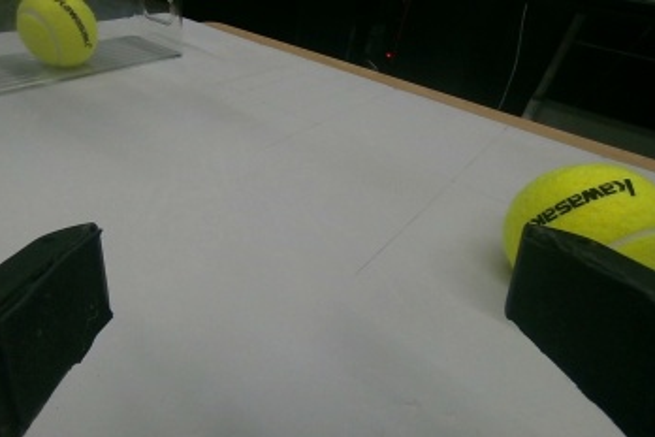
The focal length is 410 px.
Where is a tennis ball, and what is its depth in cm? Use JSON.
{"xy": [55, 23], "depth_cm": 33.8}
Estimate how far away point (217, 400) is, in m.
0.147
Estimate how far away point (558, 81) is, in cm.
130.6
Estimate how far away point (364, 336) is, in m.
0.176
